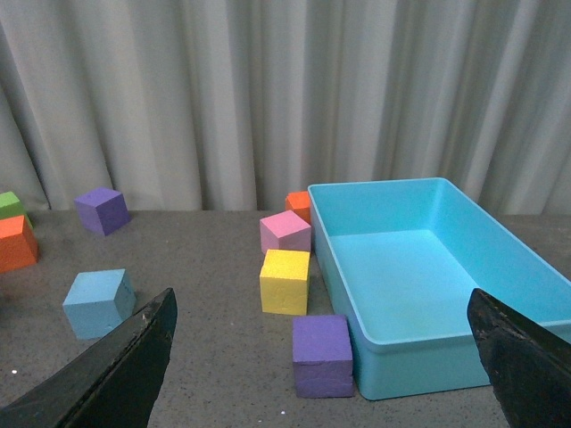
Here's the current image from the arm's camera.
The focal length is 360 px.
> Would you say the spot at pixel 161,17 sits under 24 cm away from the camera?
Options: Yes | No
No
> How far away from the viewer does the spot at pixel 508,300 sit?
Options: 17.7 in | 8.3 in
17.7 in
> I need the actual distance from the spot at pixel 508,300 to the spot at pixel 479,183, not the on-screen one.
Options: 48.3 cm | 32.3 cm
32.3 cm
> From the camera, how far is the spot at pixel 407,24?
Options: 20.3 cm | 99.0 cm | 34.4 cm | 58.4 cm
58.4 cm
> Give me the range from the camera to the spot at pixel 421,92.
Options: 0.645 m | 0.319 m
0.645 m
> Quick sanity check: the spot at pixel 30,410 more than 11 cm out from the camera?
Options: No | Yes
No
